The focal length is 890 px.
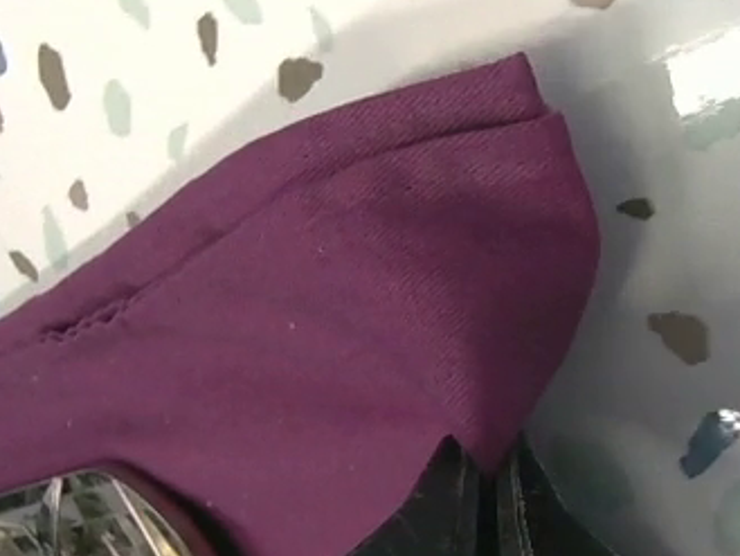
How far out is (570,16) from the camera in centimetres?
13.2

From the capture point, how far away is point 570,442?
16.2cm

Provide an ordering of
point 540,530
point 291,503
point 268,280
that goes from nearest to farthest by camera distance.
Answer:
point 540,530 < point 268,280 < point 291,503

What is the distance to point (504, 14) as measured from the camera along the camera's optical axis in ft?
0.457

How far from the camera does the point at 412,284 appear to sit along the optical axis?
14.2 centimetres

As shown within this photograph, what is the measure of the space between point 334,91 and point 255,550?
0.437 ft

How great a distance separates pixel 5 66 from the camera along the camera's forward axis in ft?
0.816

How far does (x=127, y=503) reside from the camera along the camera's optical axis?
26.5cm

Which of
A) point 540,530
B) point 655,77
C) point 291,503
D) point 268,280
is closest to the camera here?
point 540,530

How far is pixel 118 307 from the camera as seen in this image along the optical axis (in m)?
0.238

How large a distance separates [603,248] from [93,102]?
0.139 metres

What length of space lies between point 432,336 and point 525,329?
14 mm

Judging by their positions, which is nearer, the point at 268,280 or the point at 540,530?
the point at 540,530

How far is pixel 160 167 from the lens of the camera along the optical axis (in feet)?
0.717

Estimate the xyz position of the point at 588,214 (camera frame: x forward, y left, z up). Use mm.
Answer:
(135, -34, 10)

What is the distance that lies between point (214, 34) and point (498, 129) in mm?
77

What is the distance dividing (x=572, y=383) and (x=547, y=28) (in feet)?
0.202

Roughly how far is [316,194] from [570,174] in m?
0.050

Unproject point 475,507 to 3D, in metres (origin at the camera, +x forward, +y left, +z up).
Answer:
(0.107, -0.013, -0.028)

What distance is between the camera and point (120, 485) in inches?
10.41

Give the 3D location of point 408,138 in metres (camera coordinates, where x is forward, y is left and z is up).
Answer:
(0.150, -0.007, 0.023)

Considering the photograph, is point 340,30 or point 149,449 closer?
point 340,30

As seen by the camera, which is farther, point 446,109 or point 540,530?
point 446,109
